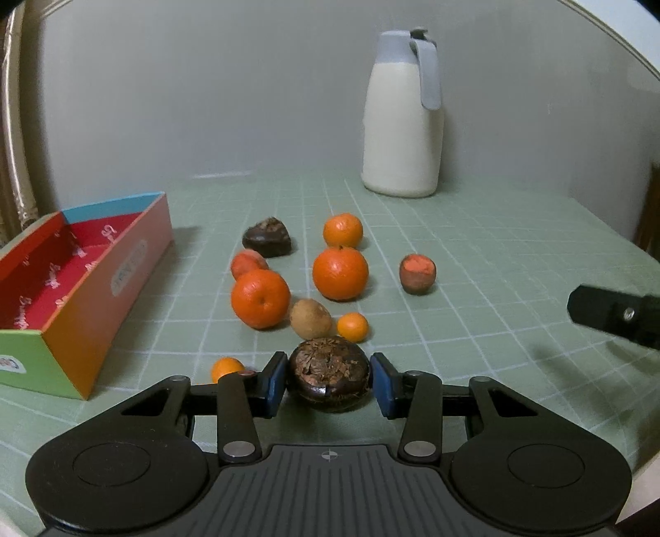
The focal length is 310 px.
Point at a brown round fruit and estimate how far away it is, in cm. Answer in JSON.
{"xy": [416, 269], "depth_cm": 22.5}
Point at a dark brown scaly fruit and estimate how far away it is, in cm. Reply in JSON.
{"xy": [269, 237], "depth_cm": 27.6}
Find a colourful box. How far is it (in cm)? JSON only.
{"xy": [74, 274], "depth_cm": 25.1}
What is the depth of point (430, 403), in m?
0.081
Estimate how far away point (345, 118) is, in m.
0.492
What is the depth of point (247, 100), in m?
0.462
